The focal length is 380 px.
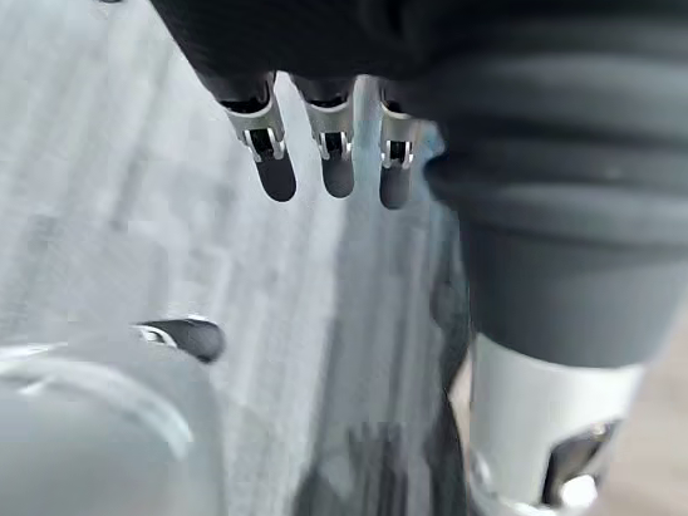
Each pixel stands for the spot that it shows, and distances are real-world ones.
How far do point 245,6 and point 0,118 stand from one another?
679mm

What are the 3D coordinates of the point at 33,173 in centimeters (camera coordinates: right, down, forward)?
(-43.0, -11.6, 55.0)

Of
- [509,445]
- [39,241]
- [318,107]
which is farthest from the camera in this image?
[39,241]

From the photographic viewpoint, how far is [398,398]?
0.665m

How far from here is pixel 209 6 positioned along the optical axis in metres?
0.070

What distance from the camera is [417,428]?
0.671m

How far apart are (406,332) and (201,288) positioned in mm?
367

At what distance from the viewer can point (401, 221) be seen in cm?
75.4

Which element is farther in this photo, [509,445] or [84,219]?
[84,219]

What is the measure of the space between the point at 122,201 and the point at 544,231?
24.84 inches

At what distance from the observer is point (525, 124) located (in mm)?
50

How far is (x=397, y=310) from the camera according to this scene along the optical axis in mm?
705

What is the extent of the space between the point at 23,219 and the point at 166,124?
0.235 meters

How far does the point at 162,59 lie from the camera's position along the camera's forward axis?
2.115 ft

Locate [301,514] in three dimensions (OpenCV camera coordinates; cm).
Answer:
(-6.2, 38.0, 55.3)

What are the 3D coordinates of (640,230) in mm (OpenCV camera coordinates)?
(39, -4, 48)

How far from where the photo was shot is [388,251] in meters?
0.724

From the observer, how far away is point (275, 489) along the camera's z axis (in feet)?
1.786

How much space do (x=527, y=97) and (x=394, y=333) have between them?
667mm

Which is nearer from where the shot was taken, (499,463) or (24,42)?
(499,463)

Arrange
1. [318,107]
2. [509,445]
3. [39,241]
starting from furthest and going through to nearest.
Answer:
1. [39,241]
2. [318,107]
3. [509,445]

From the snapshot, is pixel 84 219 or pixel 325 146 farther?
pixel 84 219

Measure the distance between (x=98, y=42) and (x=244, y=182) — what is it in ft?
0.996
